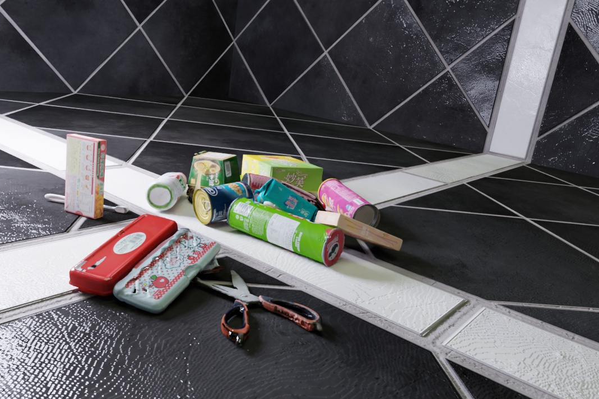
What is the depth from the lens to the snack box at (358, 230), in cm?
100.7
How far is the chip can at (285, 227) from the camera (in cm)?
99.1
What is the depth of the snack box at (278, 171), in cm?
143.2
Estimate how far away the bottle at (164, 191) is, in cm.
118.1
